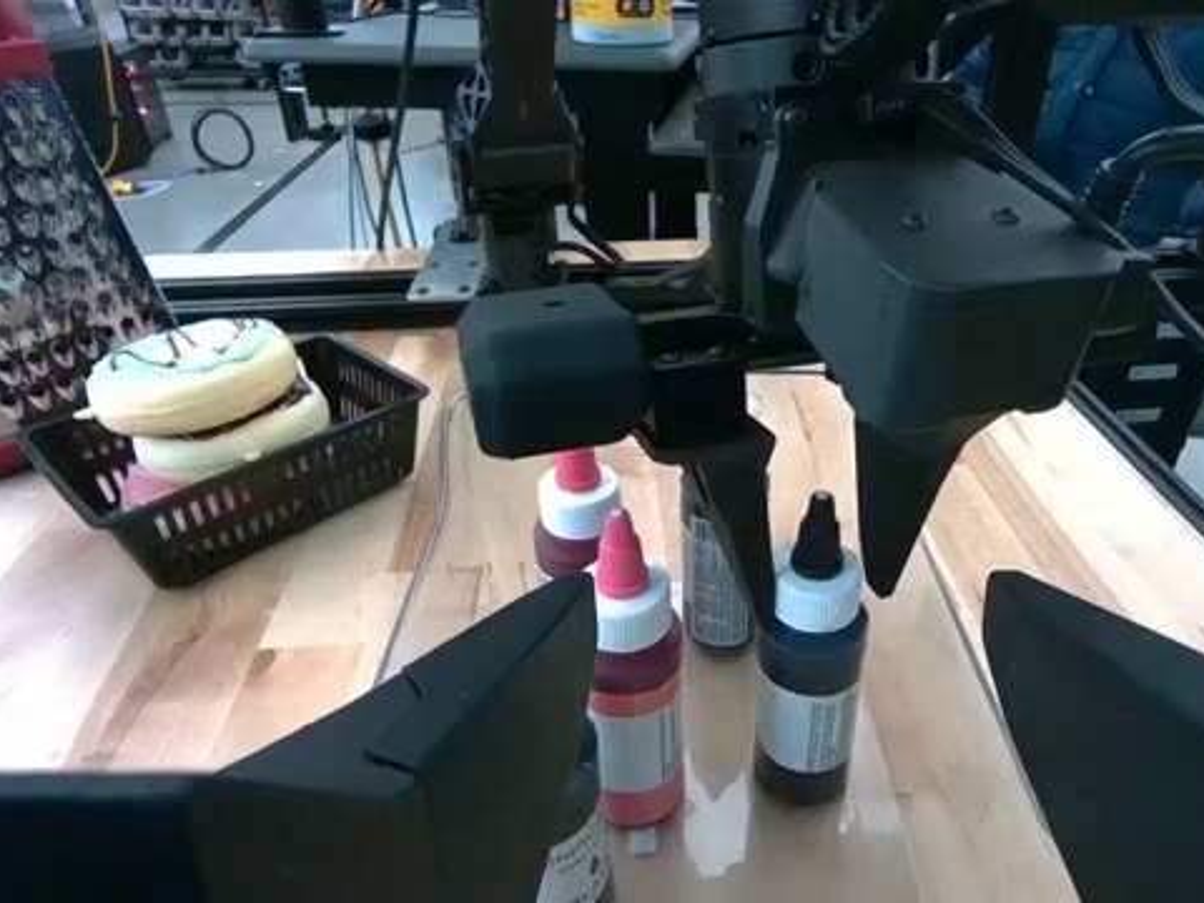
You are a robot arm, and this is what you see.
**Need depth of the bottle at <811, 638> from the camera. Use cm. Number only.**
24.0

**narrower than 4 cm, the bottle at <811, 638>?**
yes

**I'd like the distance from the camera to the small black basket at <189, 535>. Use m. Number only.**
0.356

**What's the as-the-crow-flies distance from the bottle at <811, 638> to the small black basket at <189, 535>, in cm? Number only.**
28.8

